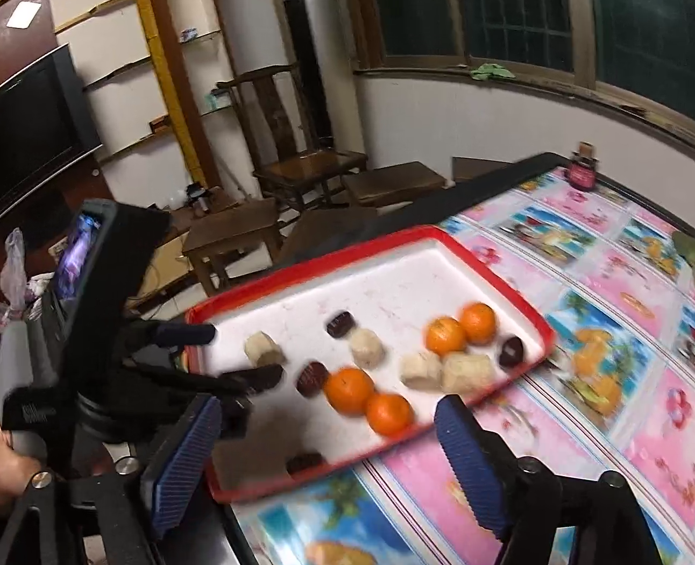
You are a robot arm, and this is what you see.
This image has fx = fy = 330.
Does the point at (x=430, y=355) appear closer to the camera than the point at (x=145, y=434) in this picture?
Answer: no
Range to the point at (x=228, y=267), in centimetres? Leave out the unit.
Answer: 179.3
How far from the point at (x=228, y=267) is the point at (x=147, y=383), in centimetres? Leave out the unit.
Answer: 177.1
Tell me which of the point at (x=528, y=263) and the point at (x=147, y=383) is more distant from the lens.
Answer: point at (x=528, y=263)
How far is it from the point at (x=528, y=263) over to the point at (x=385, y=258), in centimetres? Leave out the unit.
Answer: 17.7
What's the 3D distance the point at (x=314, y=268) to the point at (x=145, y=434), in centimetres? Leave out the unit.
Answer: 26.2
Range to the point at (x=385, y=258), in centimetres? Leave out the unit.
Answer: 38.0
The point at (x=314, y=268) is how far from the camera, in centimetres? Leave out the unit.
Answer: 35.5
